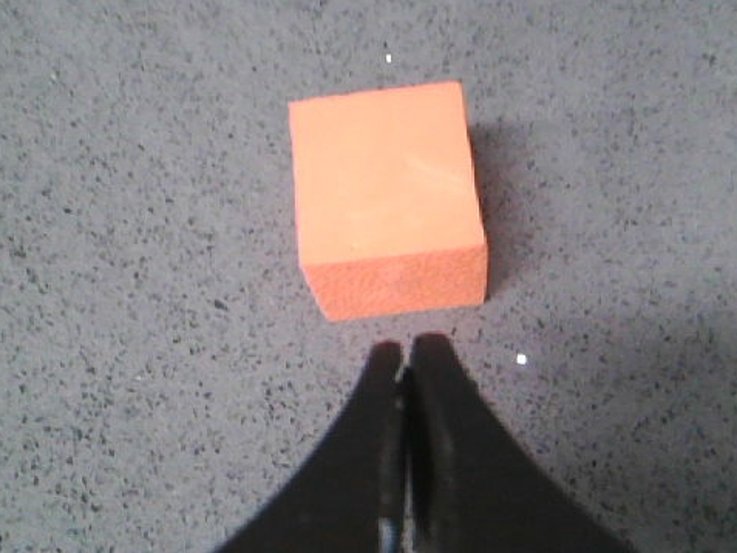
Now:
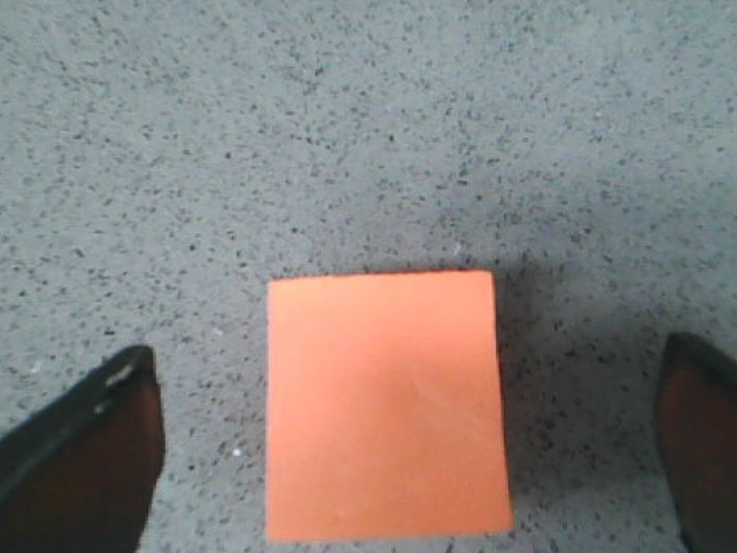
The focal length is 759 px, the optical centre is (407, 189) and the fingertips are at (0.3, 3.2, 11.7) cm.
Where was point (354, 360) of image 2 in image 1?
[358, 147]
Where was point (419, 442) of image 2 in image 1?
[411, 195]
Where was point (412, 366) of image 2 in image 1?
[402, 147]
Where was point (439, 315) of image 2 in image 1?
[421, 113]
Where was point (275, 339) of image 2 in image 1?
[298, 140]
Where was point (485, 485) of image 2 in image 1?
[464, 220]
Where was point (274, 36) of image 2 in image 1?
out of view
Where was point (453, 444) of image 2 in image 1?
[436, 195]
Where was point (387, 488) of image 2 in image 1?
[387, 227]
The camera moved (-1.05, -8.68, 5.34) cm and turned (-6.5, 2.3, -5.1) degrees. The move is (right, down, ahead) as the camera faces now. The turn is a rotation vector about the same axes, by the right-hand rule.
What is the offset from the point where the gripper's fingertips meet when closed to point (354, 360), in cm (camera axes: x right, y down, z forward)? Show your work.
Same point in image 1: (358, 147)
Lens distortion: small
Without the rotation = (358, 147) rotated by (6.5, -2.3, 5.1) degrees = (334, 54)
Shift in y = 54 - 360 = -306 px
Pixels from centre = 54 - 189 = -135 px
Depth = (focal length · move down - pixels from centre · move ahead) / shift = (759 · (-8.68) - (-135) · 5.34) / (-306) = (-6588.12 - (-720.9)) / (-306) = -5867.22 / (-306) = 19.2 cm
Right of the camera = (x - centre x) · depth / focal length = (354 - 407) · 19.2 / 759 = -1.3 cm
Down from the camera = (y - centre y) · depth / focal length = (360 - 189) · 19.2 / 759 = 4.3 cm
From the fingertips = (right, down, depth) - fingertips = (-1.3, 4.3, 19.2) - (0.3, 3.2, 11.7) = (-1.6, 1.1, 7.5) cm
If I closed now, would that point be between the fingertips? no
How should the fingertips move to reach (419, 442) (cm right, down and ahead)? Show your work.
Same point in image 1: (411, 195)
Lens distortion: small
Without the rotation = (411, 195) rotated by (6.5, -2.3, 5.1) degrees = (384, 108)
Shift in y = 108 - 442 = -334 px
Pixels from centre = 108 - 189 = -81 px
Depth = (focal length · move down - pixels from centre · move ahead) / shift = (759 · (-8.68) - (-81) · 5.34) / (-334) = (-6588.12 - (-432.54)) / (-334) = -6155.58 / (-334) = 18.4 cm
Right of the camera = (x - centre x) · depth / focal length = (419 - 407) · 18.4 / 759 = 0.3 cm
Down from the camera = (y - centre y) · depth / focal length = (442 - 189) · 18.4 / 759 = 6.1 cm
From the fingertips = (right, down, depth) - fingertips = (0.3, 6.1, 18.4) - (0.3, 3.2, 11.7) = (0.0, 2.9, 6.7) cm
If I closed now, would that point be between the fingertips? no
